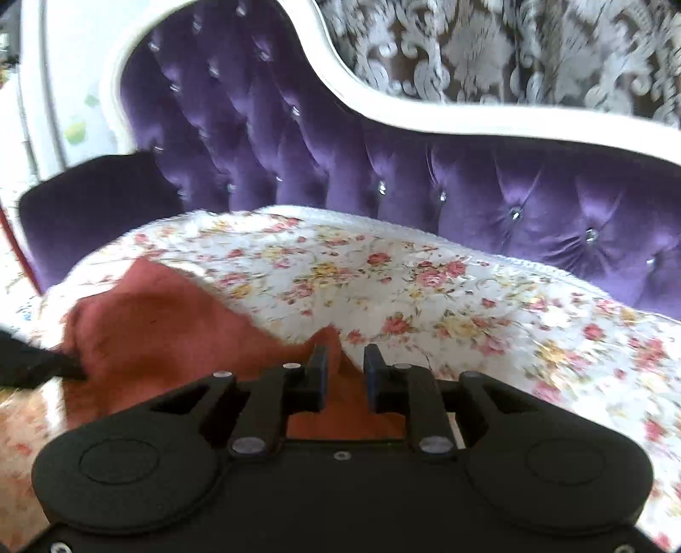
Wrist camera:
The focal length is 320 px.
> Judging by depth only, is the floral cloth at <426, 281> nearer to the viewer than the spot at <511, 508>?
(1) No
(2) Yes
(1)
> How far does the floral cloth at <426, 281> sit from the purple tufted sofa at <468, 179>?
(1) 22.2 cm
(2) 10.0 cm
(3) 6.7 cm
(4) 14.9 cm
(4)
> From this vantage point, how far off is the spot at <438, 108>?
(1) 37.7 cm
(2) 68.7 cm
(1)
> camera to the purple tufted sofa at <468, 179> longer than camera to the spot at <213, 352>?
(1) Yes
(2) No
(1)
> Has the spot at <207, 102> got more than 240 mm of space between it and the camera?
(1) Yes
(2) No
(1)
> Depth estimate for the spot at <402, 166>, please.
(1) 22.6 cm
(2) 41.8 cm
(2)
